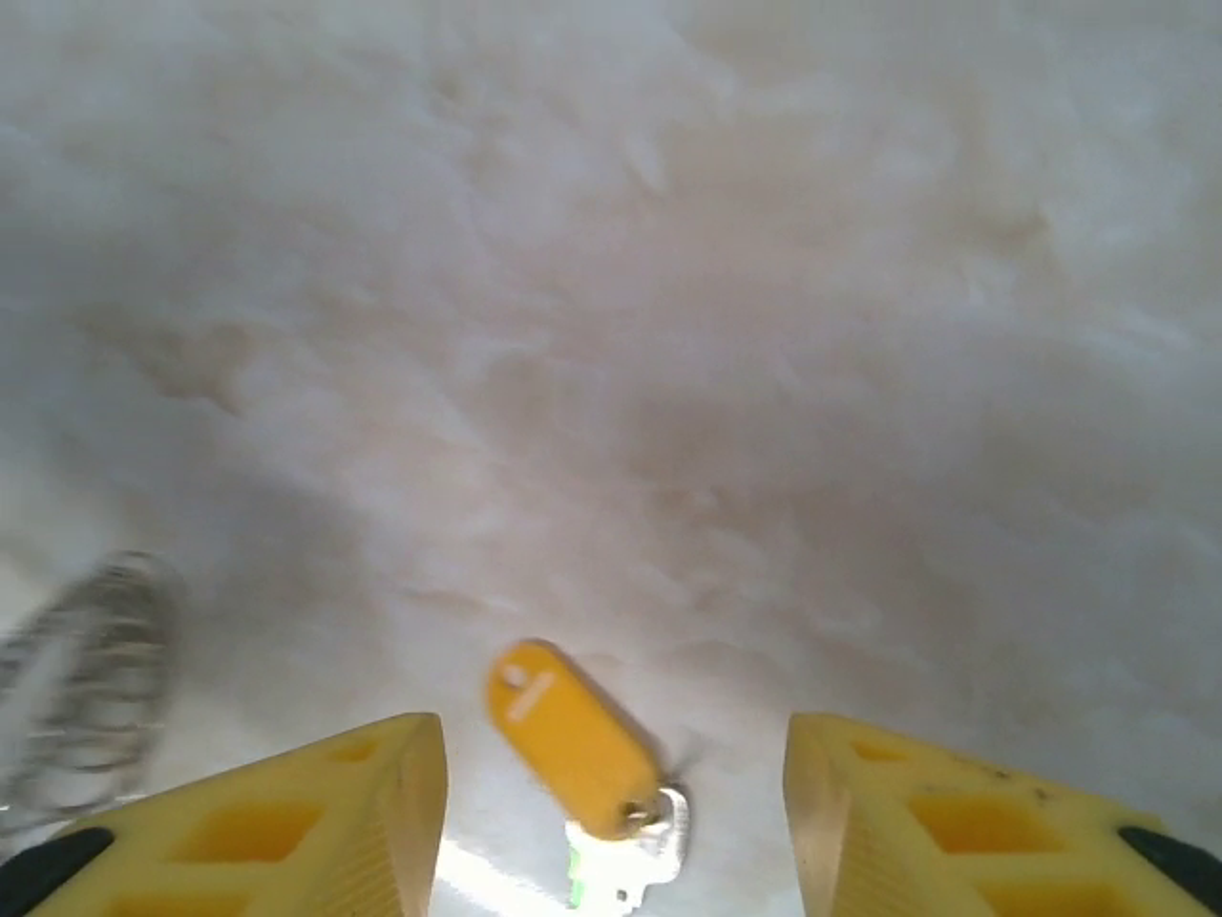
What would you say the width of the yellow-tagged key at column 575, row 744 is? Answer: 2.1 centimetres
What's the real length of the yellow-tagged key at column 575, row 744, longest dimension? Answer: 4.5 centimetres
